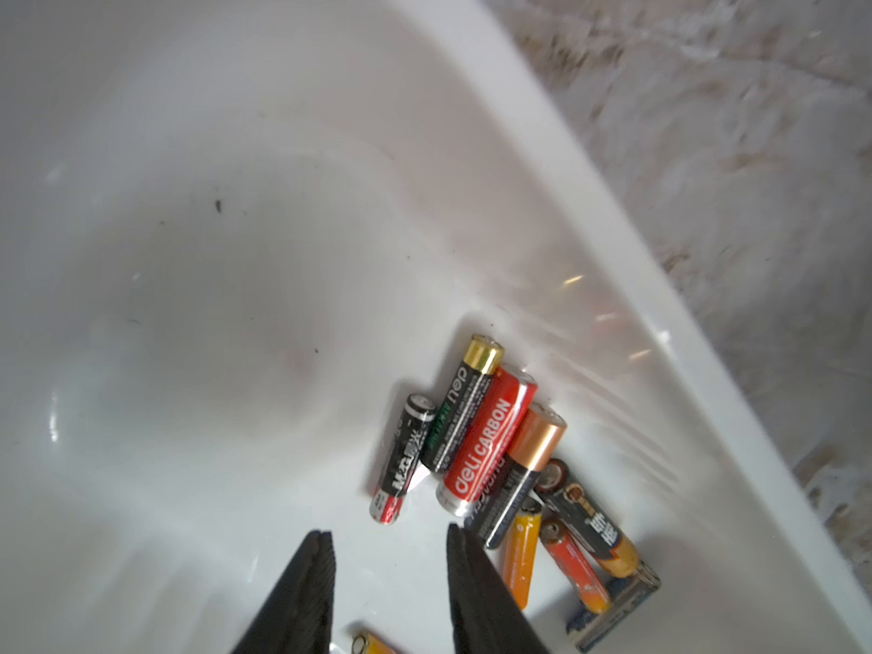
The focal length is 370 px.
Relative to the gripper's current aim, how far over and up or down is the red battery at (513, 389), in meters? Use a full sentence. To aim the arm at the red battery at (513, 389), jog it 0.037 m to the right and 0.025 m up.
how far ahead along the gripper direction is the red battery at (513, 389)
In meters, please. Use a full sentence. The approach depth from the fingertips to the red battery at (513, 389) is about 0.031 m.
